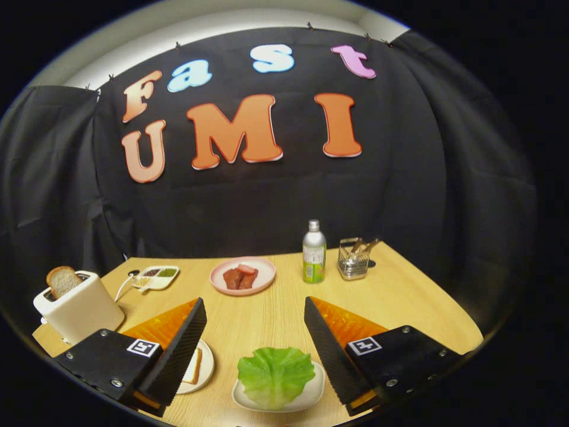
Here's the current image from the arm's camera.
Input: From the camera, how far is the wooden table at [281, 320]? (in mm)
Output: About 365 millimeters.
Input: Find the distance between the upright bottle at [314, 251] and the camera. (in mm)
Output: About 469 millimeters.
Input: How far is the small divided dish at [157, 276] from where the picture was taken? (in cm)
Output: About 53.0 centimeters.
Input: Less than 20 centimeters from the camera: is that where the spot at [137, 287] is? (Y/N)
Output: N.
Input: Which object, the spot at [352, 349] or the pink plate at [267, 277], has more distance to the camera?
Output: The pink plate at [267, 277].
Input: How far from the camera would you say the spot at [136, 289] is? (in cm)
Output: About 46.0 centimeters.
